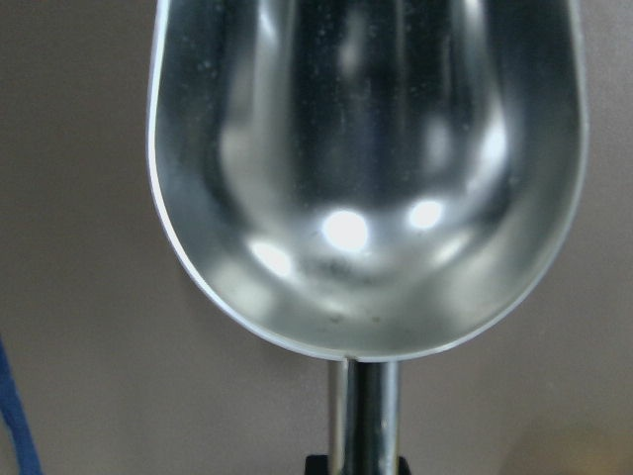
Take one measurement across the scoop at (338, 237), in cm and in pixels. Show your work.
True size ≈ 11.6 cm
Edge pixels: (169, 237), (563, 237)
Size in pixels = 563 − 169 = 394 px
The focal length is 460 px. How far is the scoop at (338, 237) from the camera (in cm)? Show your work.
Depth = focal length × true size / size in pixels = 460 × 11.6 / 394 = 13.5 cm
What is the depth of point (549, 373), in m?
0.203
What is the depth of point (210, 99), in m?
0.125
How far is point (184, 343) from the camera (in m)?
0.170
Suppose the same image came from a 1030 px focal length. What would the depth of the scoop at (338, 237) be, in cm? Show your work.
Depth = focal length × true size / size in pixels = 1030 × 11.6 / 394 = 30.3 cm
